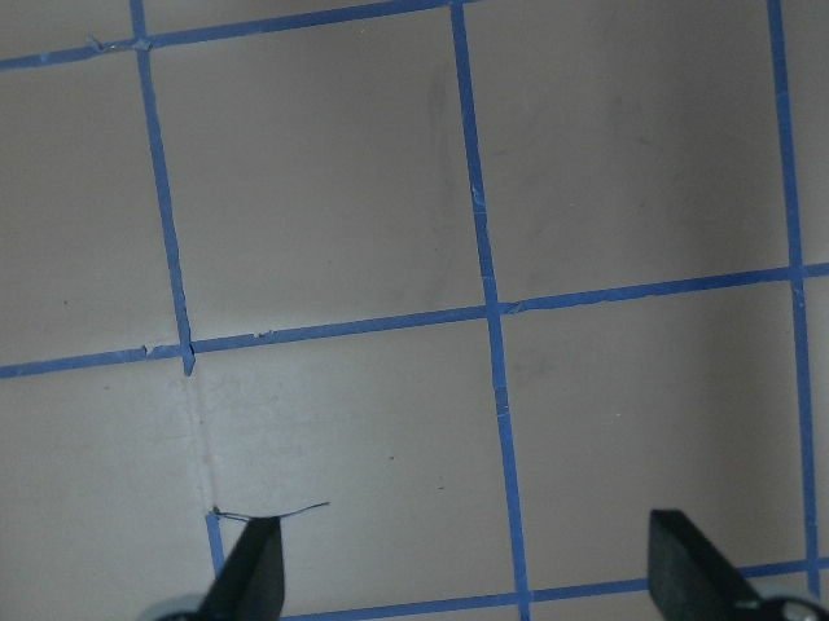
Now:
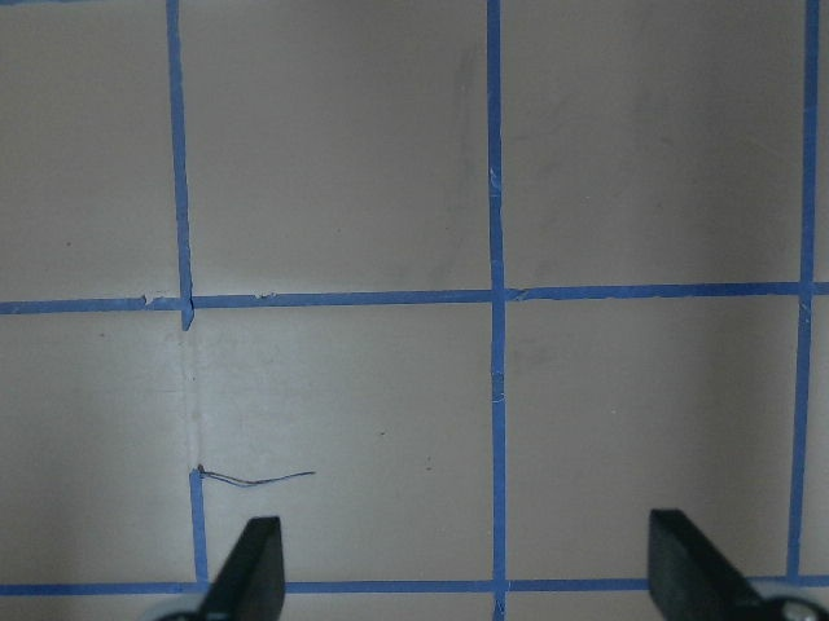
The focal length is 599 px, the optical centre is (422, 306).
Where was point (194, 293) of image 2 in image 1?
[193, 338]
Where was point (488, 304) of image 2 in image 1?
[484, 320]
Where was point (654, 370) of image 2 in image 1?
[655, 369]
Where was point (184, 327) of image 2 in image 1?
[186, 373]
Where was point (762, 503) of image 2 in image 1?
[775, 490]
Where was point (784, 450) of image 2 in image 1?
[792, 435]
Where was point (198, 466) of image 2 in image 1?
[214, 508]
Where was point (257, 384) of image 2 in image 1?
[263, 422]
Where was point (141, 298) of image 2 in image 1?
[142, 348]
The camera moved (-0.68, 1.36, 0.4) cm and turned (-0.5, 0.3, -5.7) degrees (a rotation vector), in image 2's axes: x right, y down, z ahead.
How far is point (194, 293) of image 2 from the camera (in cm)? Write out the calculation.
Match in image 1: (193, 338)
Lens distortion: small
Corrected for the turn = (193, 338) rotated by (0.5, -0.3, 5.7) degrees = (188, 310)
Parallax in y = 310 − 293 = 17 px
Pixels from centre = 310 − 306 = 4 px
Depth = (focal length × move down − pixels from centre × move ahead) ÷ parallax = (599 × 1.36 − 4 × 0.4) ÷ 17 = (814.64 − 1.6) ÷ 17 = 813.04 ÷ 17 = 47.8 cm
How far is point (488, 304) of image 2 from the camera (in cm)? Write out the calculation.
Match in image 1: (484, 320)
Lens distortion: small
Corrected for the turn = (484, 320) rotated by (0.5, -0.3, 5.7) degrees = (479, 321)
Parallax in y = 321 − 304 = 17 px
Pixels from centre = 321 − 306 = 15 px
Depth = (focal length × move down − pixels from centre × move ahead) ÷ parallax = (599 × 1.36 − 15 × 0.4) ÷ 17 = (814.64 − 6) ÷ 17 = 808.64 ÷ 17 = 47.6 cm
